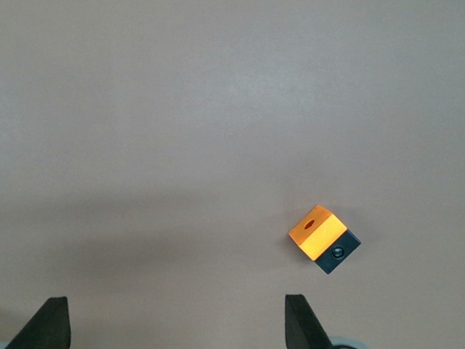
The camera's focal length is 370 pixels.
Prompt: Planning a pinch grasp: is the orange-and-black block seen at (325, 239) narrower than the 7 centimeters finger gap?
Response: nope

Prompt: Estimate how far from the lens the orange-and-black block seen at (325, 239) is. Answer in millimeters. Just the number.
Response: 555

